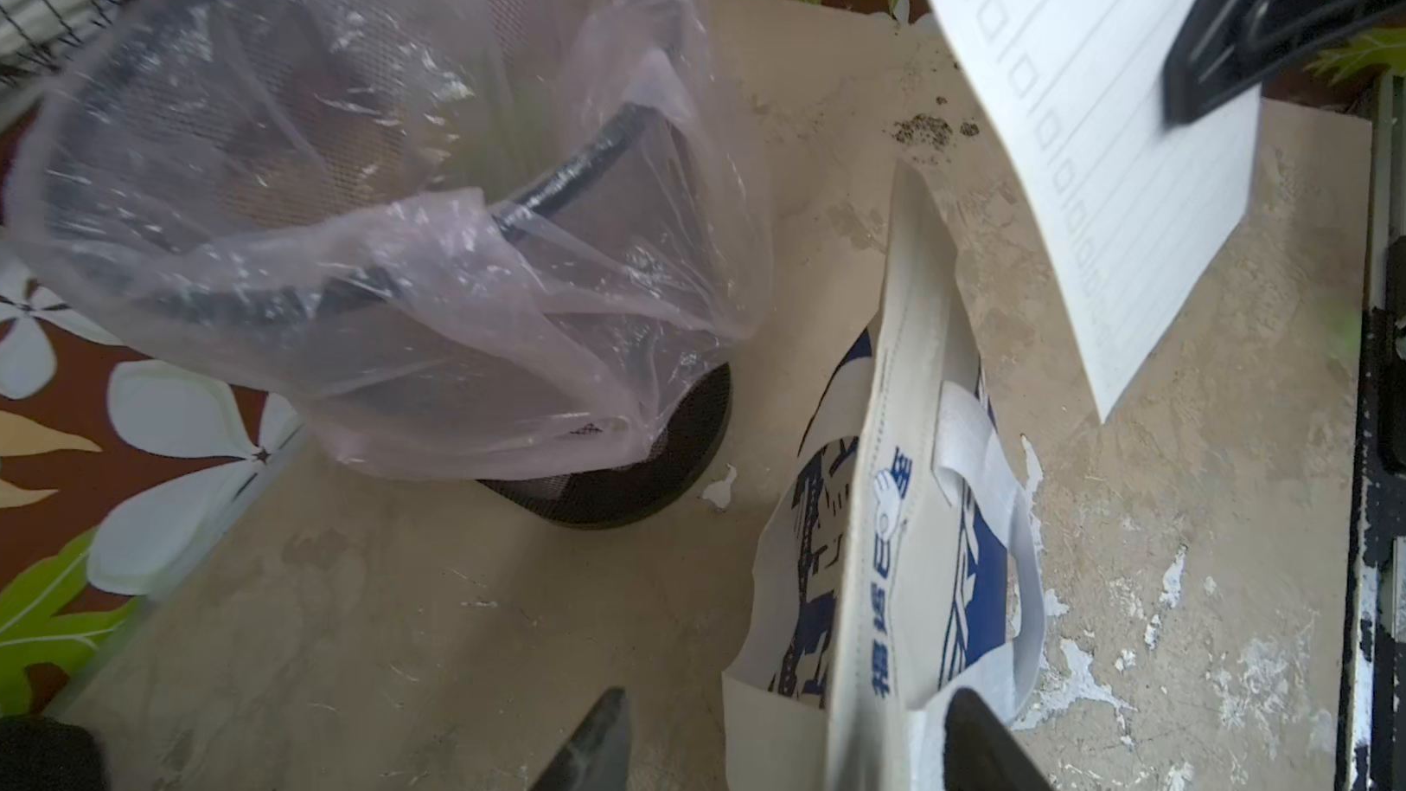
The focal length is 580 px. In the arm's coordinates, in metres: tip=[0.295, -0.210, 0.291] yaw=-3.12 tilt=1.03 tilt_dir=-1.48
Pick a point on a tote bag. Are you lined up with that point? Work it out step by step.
Tote bag: pixel (866, 567)
Going straight down, the gripper lands at: (842, 765)
Gap right in the image ~ 0.015 m
Gap up in the image ~ 0.027 m
Image right, in the arm's axes = (cos(yaw), sin(yaw)) = (cos(-3.12), sin(-3.12)) = (-1.000, -0.022)
Image up, in the arm's axes = (-sin(yaw), cos(yaw)) = (0.022, -1.000)
Move = gap right * image right + gap up * image up = 0.015 * (-1.000, -0.022) + 0.027 * (0.022, -1.000) = (-0.014, -0.027) m
Goal = tip + move = (0.295, -0.210) + (-0.014, -0.027) = (0.281, -0.237) m
Distance to move = sqrt((-0.014)**2 + (-0.027)**2) = 0.030 m
Lined up (within 0.02 m)? 0.030 >= 0.02, so no
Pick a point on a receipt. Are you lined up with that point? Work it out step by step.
Receipt: pixel (1104, 108)
Going straight down, the gripper lands at: (842, 765)
Gap right in the image ~ 0.060 m
Gap up in the image ~ 0.086 m
Image right, in the arm's axes = (cos(yaw), sin(yaw)) = (cos(-3.12), sin(-3.12)) = (-1.000, -0.022)
Image up, in the arm's axes = (-sin(yaw), cos(yaw)) = (0.022, -1.000)
Move = gap right * image right + gap up * image up = 0.060 * (-1.000, -0.022) + 0.086 * (0.022, -1.000) = (-0.058, -0.087) m
Goal = tip + move = (0.295, -0.210) + (-0.058, -0.087) = (0.237, -0.297) m
Distance to move = sqrt((-0.058)**2 + (-0.087)**2) = 0.105 m
Lined up (within 0.02 m)? 0.105 >= 0.02, so no
